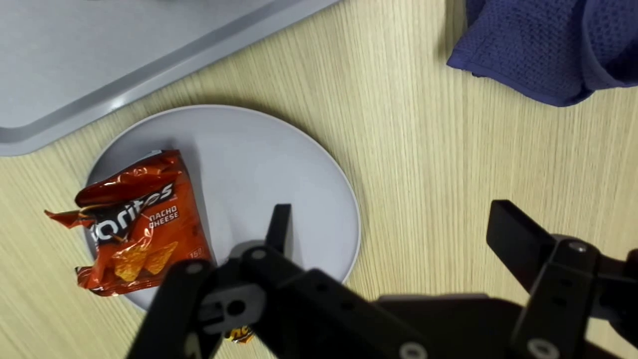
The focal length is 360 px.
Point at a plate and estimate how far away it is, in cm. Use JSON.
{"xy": [257, 163], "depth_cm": 33.8}
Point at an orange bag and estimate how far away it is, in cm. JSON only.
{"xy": [138, 215], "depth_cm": 29.5}
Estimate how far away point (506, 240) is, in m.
0.143
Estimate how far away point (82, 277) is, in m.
0.322
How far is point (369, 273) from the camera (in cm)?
40.7
